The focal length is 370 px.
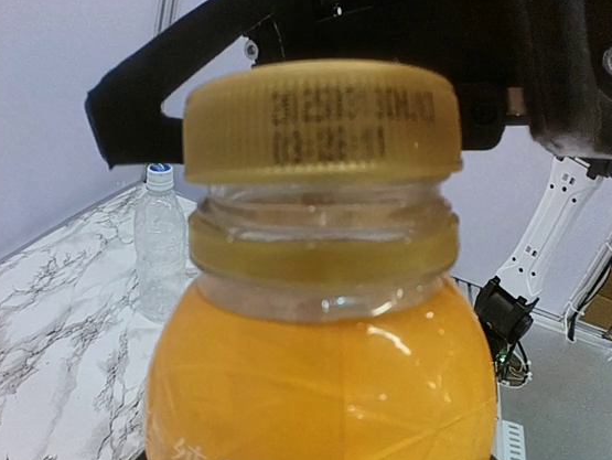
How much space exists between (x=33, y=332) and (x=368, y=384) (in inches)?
20.15

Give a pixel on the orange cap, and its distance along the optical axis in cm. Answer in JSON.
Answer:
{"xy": [323, 120], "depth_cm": 4.7}

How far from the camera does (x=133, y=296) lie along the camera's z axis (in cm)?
50.0

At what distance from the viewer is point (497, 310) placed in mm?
452

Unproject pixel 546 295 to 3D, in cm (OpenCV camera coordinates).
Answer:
(50.8, 13.7, 66.7)

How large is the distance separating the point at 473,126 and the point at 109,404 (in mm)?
429

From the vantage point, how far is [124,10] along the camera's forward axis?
569mm

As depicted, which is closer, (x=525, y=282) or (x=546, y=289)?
(x=525, y=282)

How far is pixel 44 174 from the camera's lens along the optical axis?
0.544 m

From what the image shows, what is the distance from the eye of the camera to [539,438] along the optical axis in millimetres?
401

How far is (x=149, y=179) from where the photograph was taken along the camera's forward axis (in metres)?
0.384

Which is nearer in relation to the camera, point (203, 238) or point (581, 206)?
point (203, 238)

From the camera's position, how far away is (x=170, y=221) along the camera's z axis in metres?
0.412

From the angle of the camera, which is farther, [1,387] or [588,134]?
[1,387]

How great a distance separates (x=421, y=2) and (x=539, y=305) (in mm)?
795

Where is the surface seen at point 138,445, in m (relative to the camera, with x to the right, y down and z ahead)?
(-0.175, 0.222, 0.316)

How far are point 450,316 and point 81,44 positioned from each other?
27.64 inches

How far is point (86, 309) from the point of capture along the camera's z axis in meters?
0.451
